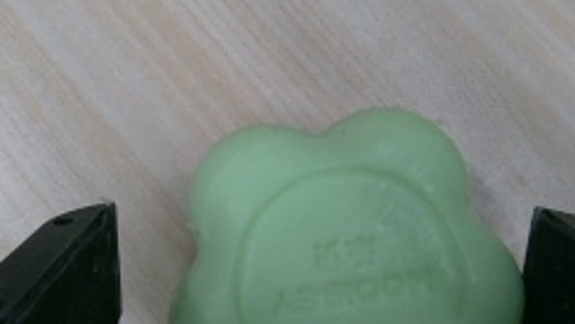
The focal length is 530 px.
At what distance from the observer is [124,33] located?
127mm

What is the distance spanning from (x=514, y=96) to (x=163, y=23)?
86 mm

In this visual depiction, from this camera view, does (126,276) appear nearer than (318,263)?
No

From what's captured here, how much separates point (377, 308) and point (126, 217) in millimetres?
64

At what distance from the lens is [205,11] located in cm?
12.8

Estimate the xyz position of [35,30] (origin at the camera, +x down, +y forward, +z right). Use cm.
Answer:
(-3.1, 12.5, -6.0)

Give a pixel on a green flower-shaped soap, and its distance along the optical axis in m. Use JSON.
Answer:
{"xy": [350, 288], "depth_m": 0.089}

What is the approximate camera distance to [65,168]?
123 millimetres

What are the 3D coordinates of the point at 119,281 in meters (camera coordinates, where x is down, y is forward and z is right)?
(0.021, 0.092, -0.030)

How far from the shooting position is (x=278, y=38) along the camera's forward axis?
5.07 inches

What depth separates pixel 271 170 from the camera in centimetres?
9.2

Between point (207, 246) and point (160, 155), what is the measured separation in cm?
3.9

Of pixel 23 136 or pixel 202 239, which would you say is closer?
pixel 202 239

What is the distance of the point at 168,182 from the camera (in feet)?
0.41

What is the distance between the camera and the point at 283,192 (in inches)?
3.57

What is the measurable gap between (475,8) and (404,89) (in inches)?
1.04

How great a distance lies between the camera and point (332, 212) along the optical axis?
3.54 inches
